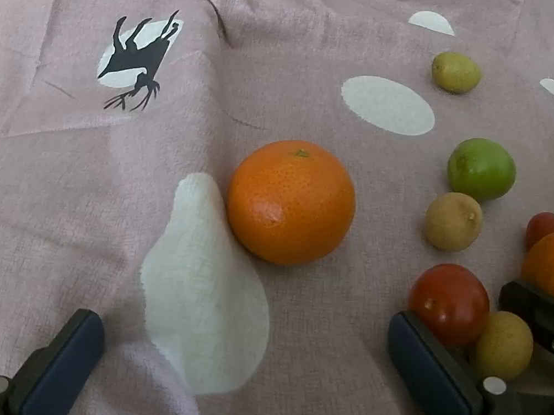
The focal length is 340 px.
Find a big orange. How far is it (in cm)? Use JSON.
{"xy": [292, 194], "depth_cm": 10.4}
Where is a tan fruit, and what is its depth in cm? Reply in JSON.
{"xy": [455, 219], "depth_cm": 12.0}
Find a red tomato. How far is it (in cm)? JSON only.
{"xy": [448, 299], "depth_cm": 9.3}
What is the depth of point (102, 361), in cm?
9.9
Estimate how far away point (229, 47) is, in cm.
22.9
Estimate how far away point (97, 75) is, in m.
0.207
